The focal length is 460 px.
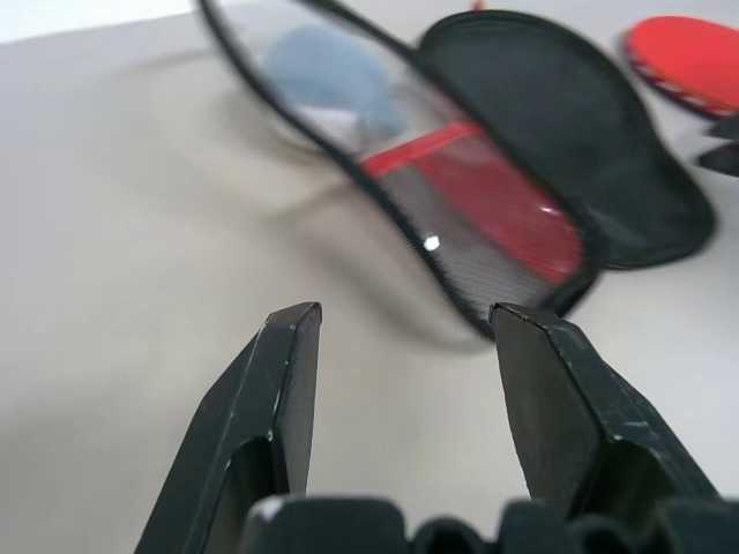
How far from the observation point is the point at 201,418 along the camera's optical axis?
65 mm

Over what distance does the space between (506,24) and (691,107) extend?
176mm

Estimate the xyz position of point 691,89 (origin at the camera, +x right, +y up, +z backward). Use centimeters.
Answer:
(27.5, 16.3, -38.5)

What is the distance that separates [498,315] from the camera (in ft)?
0.35

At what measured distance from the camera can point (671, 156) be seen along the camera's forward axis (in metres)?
0.33

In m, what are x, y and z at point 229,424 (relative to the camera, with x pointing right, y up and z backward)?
(-0.019, -0.020, -0.062)

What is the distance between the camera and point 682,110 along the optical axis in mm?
377

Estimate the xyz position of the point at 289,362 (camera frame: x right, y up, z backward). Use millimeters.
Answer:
(-12, -13, -71)

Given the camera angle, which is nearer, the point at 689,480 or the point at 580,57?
the point at 689,480

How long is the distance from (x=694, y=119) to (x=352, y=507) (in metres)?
0.44

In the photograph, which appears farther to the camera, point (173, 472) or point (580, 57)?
point (580, 57)

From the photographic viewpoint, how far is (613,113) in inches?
14.12

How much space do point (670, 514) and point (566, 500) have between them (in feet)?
0.05

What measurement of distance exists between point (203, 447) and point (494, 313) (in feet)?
0.24

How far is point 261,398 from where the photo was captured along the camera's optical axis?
0.07 metres

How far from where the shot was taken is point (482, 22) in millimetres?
419

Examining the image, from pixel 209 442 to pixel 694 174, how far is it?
15.14 inches

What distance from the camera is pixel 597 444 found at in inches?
2.43

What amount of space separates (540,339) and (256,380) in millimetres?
48

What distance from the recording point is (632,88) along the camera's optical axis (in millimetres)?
382
